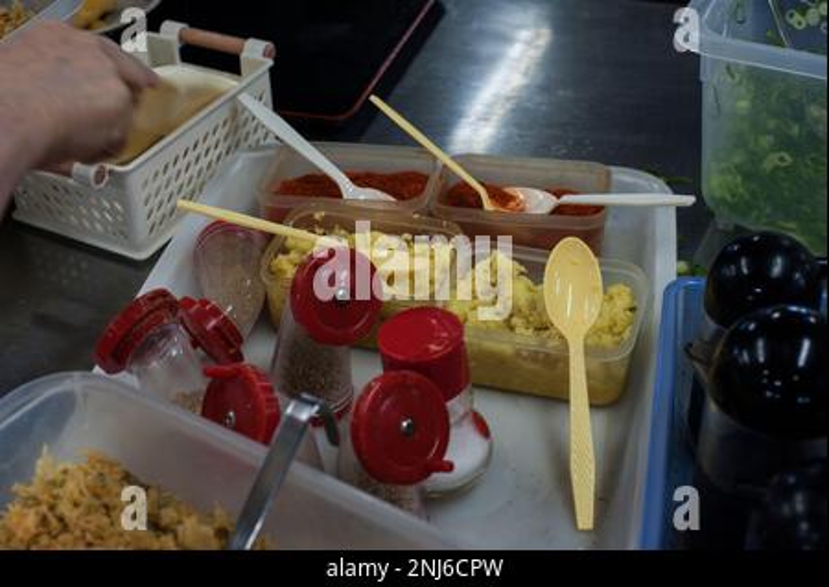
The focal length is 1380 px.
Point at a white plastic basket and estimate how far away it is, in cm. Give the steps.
Location: (163, 168)
Edges: (67, 236), (271, 56)
Apparent span = sqrt((271 - 67)^2 + (236 - 56)^2) = 272 px
Physical span ≈ 18.9 cm
Distance from the camera = focal length * physical span / apparent span = 1380 * 18.9 / 272 = 95.9 cm
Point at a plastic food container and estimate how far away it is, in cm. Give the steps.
Location: (349, 223)
Edges: (262, 265), (455, 225)
Apparent span = sqrt((455 - 262)^2 + (265 - 225)^2) = 197 px
Physical span ≈ 13.2 cm
Distance from the camera = focal length * physical span / apparent span = 1380 * 13.2 / 197 = 92.5 cm
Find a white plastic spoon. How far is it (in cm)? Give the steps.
Location: (595, 199)
Edges: (505, 190), (695, 199)
Apparent span = sqrt((695 - 505)^2 + (199 - 190)^2) = 190 px
Physical span ≈ 12.8 cm
Distance from the camera = focal length * physical span / apparent span = 1380 * 12.8 / 190 = 93.0 cm
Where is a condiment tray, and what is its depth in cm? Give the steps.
Location: (511, 418)
Edges: (194, 216), (643, 473)
Apparent span = sqrt((643 - 194)^2 + (473 - 216)^2) = 517 px
Physical span ≈ 30.6 cm
Distance from the camera = focal length * physical span / apparent span = 1380 * 30.6 / 517 = 81.7 cm
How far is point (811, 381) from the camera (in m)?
0.599
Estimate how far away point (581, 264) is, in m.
0.842
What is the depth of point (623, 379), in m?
0.831
